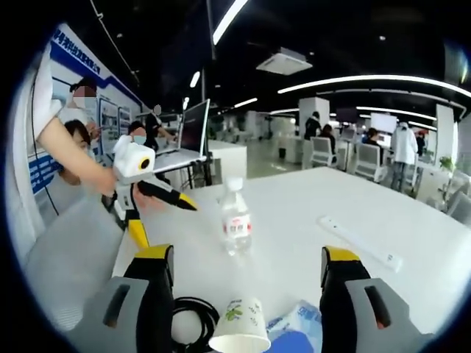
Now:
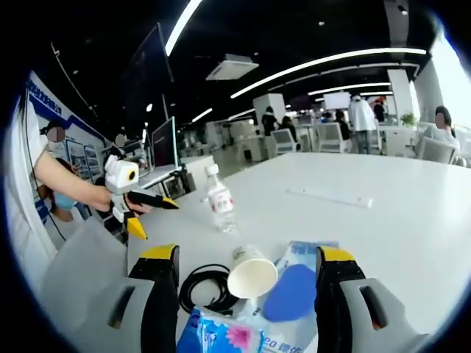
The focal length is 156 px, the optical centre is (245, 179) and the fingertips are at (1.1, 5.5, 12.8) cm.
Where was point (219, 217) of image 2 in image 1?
[230, 239]
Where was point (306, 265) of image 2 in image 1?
[307, 336]
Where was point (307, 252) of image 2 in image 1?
[314, 319]
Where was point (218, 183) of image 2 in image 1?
[238, 200]
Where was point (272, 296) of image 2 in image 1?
out of view
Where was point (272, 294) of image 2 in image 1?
out of view
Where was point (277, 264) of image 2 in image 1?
[275, 324]
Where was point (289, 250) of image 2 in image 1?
[296, 310]
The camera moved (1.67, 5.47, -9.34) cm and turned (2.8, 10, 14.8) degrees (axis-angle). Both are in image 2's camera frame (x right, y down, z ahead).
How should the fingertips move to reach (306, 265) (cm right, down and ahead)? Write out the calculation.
In image 1: (307, 336)
Lens distortion: too large to triangulate
Depth by eye ≈ 22.4 cm
Right of the camera ≈ 10.5 cm
Down from the camera ≈ 14.9 cm
Offset = (right, down, depth) − fingertips = (10.5, 14.9, 22.4) − (1.1, 5.5, 12.8) = (9.4, 9.4, 9.6) cm
Between the fingers? no
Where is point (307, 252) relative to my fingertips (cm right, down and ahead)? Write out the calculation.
In image 1: (314, 319)
Lens distortion: too large to triangulate
Depth by eye ≈ 24.9 cm
Right of the camera ≈ 11.4 cm
Down from the camera ≈ 13.5 cm
Offset = (right, down, depth) − fingertips = (11.4, 13.5, 24.9) − (1.1, 5.5, 12.8) = (10.3, 8.0, 12.1) cm
Between the fingers? no
